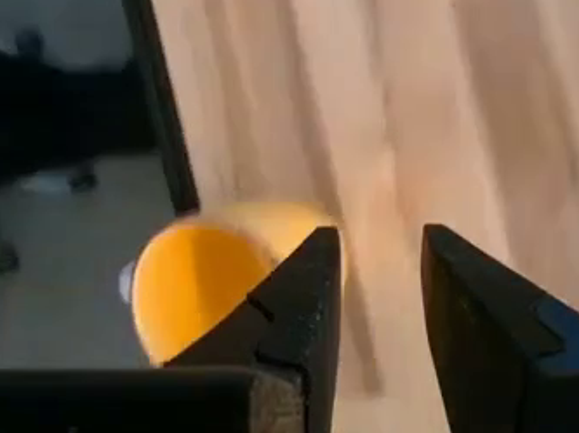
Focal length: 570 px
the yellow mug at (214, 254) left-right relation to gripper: Left
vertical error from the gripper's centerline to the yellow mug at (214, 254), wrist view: 3 inches down
